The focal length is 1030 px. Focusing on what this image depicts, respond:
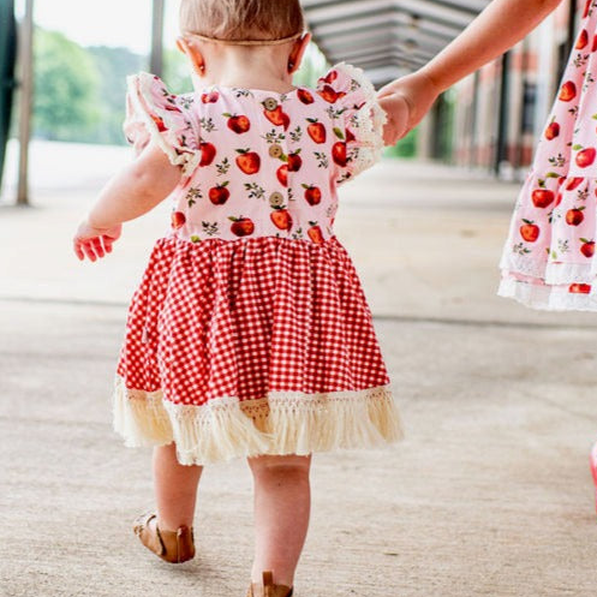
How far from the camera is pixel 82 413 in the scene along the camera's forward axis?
2168 millimetres

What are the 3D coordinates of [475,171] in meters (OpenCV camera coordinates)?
(4.18, -3.02, 24.42)

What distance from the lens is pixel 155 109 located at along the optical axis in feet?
4.18

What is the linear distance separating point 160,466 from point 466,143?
107ft

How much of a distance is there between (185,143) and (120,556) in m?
0.59

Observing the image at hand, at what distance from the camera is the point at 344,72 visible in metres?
1.46

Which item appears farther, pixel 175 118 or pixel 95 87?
pixel 95 87

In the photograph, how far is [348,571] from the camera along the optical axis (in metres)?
1.44

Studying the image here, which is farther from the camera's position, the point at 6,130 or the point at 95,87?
the point at 95,87

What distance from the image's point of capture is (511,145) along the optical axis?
29260mm

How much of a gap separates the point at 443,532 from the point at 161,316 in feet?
1.90

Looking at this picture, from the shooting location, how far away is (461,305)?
3.77 m

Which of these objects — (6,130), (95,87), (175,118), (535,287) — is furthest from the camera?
(95,87)

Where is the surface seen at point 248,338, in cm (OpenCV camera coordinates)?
(-6, 5, 131)

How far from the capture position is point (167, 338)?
132 cm

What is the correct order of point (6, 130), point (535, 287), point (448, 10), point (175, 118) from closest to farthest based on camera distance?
point (175, 118) → point (535, 287) → point (6, 130) → point (448, 10)

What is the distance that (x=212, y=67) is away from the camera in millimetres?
1402

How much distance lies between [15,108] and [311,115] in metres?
6.51

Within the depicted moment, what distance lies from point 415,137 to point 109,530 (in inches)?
1826

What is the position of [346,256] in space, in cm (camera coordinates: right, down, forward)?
(7, -6, 143)

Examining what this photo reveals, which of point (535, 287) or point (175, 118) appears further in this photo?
point (535, 287)

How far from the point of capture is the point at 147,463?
1886 millimetres

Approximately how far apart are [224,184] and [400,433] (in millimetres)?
410
